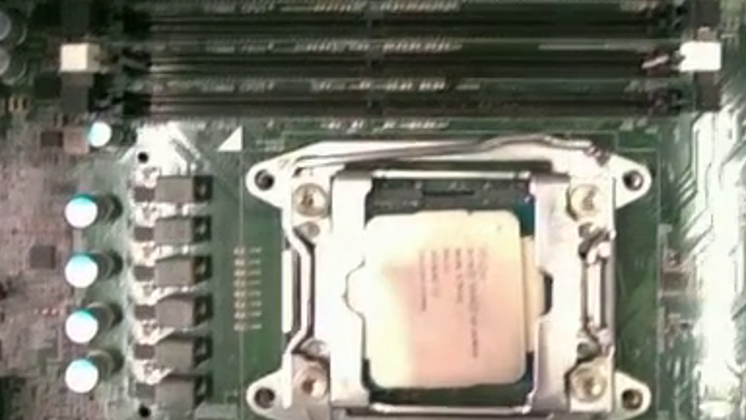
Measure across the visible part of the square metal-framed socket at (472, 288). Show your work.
Actual size ≈ 8.4 cm
Opposite edges: (282, 288), (614, 288)
Size in pixels = 614 - 282 = 332 px
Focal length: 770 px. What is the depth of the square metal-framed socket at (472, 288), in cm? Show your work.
Distance = focal length · actual size / size in pixels = 770 · 8.4 / 332 = 19.5 cm
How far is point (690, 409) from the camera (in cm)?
19.9
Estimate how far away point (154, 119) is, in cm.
20.0
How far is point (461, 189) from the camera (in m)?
0.196
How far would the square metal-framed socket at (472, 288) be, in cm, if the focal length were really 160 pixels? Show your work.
Distance = focal length · actual size / size in pixels = 160 · 8.4 / 332 = 4.0 cm
